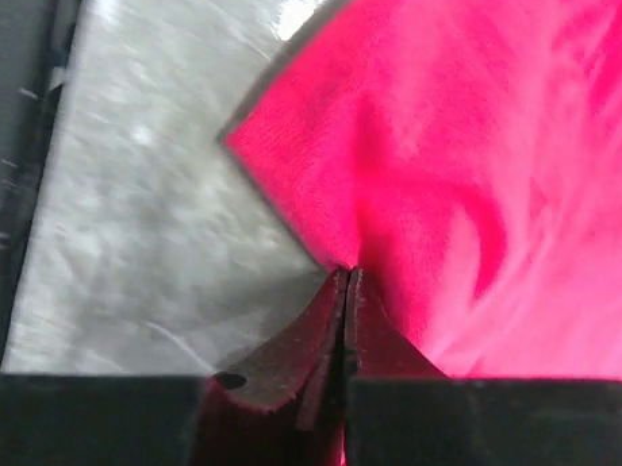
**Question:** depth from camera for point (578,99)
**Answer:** About 15.0 cm.

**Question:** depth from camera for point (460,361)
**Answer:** About 16.7 cm.

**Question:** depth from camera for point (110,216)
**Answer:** About 13.3 cm.

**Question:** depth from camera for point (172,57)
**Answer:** About 12.3 cm.

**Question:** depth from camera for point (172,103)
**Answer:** About 12.7 cm.

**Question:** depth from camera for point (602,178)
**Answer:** About 16.4 cm.

